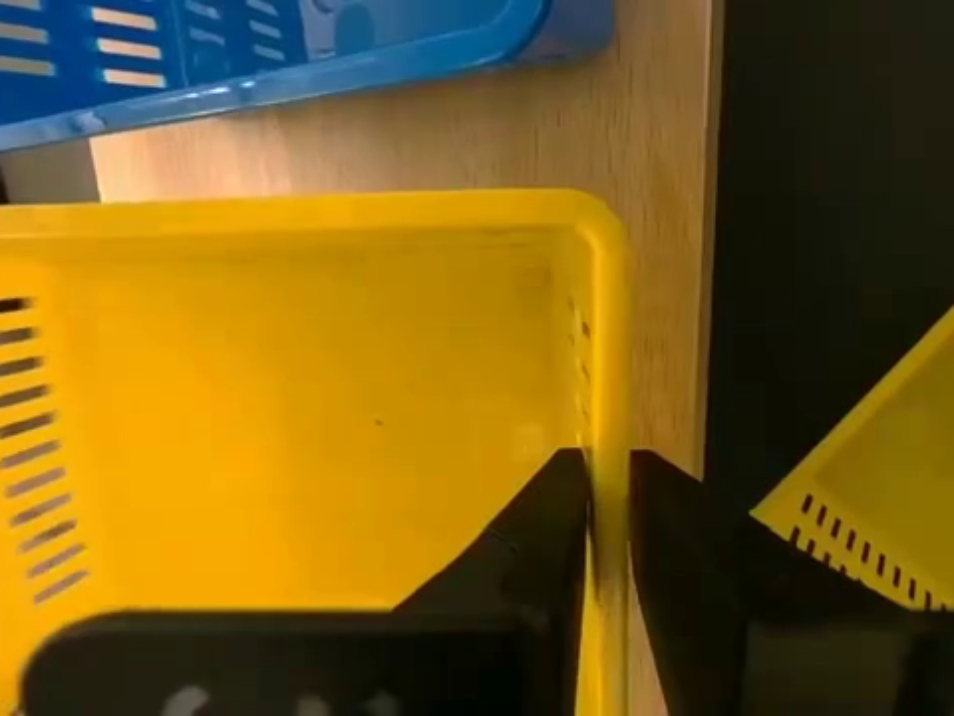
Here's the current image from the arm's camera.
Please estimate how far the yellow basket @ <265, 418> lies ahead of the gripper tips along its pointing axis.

about 5.6 centimetres

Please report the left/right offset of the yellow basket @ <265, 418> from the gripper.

left 8.4 centimetres

